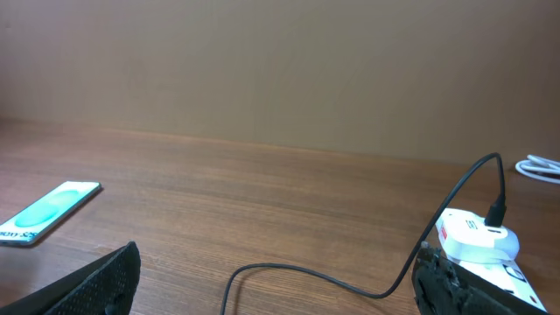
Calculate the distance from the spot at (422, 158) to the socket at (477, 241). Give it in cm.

Just about 31.7 cm.

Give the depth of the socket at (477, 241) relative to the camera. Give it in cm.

Maybe 29.3 cm.

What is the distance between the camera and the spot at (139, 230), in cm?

It's roughly 38.2 cm from the lens.

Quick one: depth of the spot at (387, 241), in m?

0.368 m.

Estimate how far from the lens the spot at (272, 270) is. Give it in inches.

Its depth is about 12.7 in.

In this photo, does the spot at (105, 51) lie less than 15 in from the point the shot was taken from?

no

